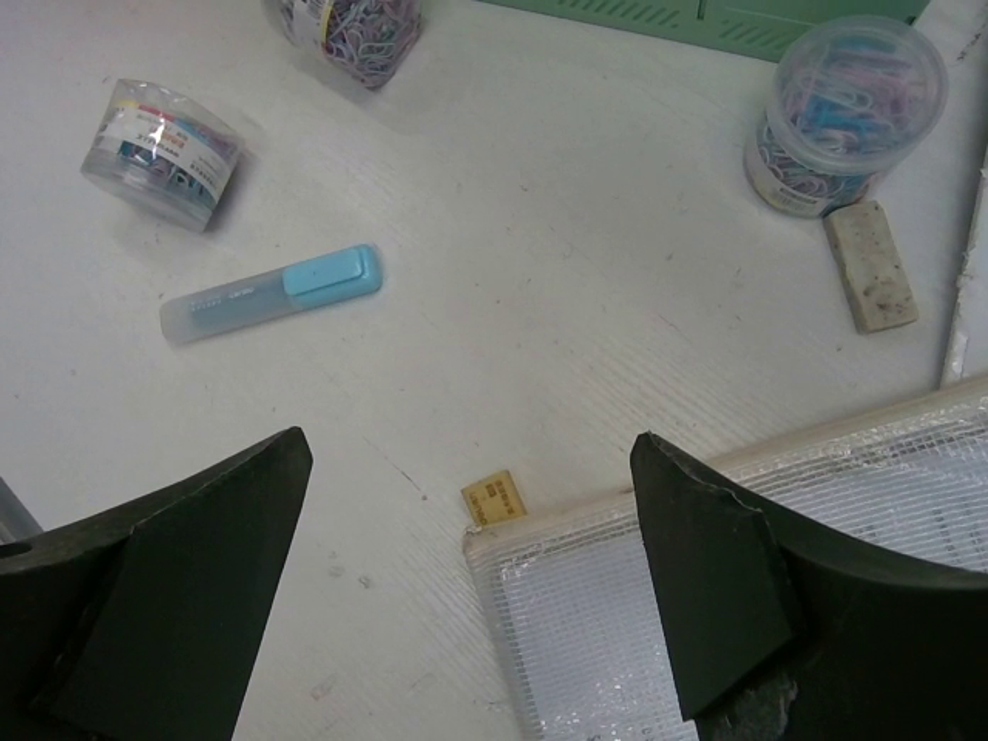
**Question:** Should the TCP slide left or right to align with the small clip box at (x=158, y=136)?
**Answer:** left

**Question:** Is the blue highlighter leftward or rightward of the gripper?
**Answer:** left

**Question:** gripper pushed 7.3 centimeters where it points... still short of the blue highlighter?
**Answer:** Yes.

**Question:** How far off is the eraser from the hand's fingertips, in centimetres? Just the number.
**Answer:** 20.5

